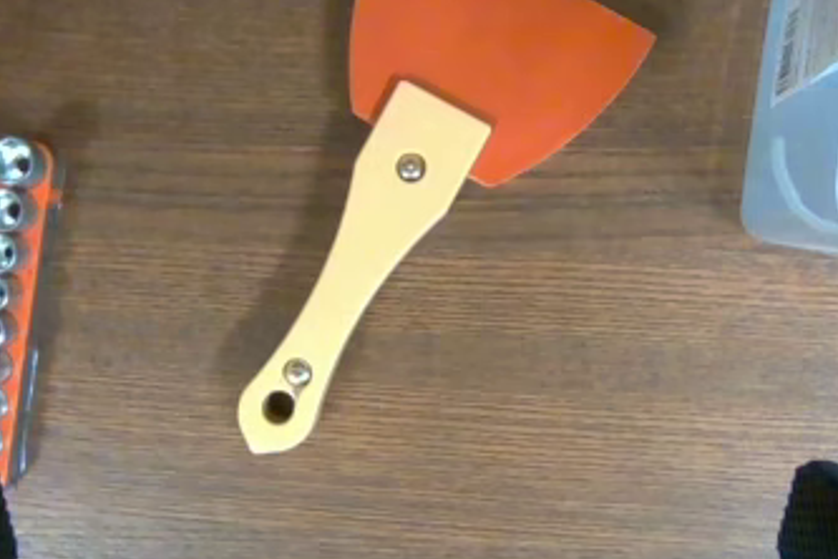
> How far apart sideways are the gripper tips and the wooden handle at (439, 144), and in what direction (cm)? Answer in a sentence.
Seen from the wrist camera, the wooden handle is offset from the fingertips by 1.2 cm right.
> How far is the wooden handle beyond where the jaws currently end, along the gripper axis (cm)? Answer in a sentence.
The approach-axis offset between the TCP and the wooden handle is 17.7 cm.
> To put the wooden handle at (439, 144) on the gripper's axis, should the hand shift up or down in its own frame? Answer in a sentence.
In gripper coordinates, pointing straight at the wooden handle at (439, 144) requires the gripper to move down.
